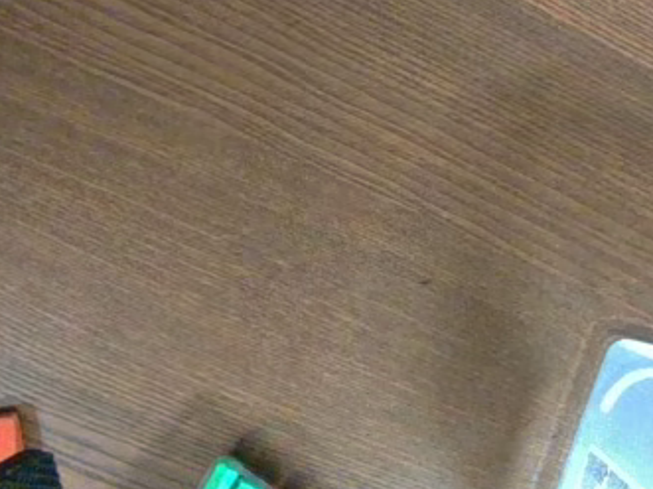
Operator: What distance is point (263,385) from the camera at? No need to be exact. Say it as you would aloud.
Robot: twenty-eight centimetres
Operator: How far from the camera would you say point (139,405) is? No need to be exact. Say it as you would aloud.
Robot: twenty-eight centimetres
Operator: How far would I have to move to get from point (527,44) to point (101,97) in a straight line? No need to be exact. Say it as you would aloud.
Robot: nineteen centimetres
Operator: What's the distance from my viewpoint to point (101,97)? No need to be exact. Say it as you would aloud.
Robot: twenty-eight centimetres
Operator: camera to point (310,464) distance pls
No need to be exact. Say it as you would aloud.
Robot: twenty-nine centimetres
